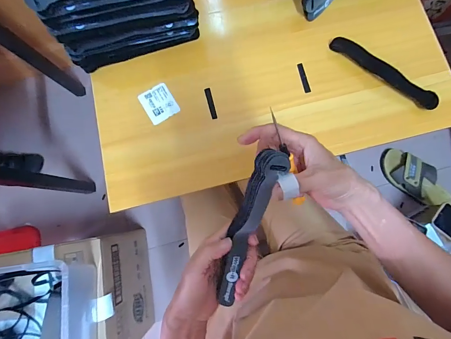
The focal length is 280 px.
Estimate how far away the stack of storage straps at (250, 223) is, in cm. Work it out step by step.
Opposite edges: (280, 149), (217, 300)
True span ~ 17.6 cm
Span in pixels = sqrt((280 - 217)**2 + (300 - 149)**2) = 164 px
Depth = focal length * true span / span in pixels = 280 * 17.6 / 164 = 30.0 cm
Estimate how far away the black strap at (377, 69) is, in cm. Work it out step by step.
Opposite edges: (332, 39), (437, 106)
True span ~ 20.8 cm
Span in pixels = sqrt((437 - 332)**2 + (106 - 39)**2) = 125 px
Depth = focal length * true span / span in pixels = 280 * 20.8 / 125 = 46.6 cm
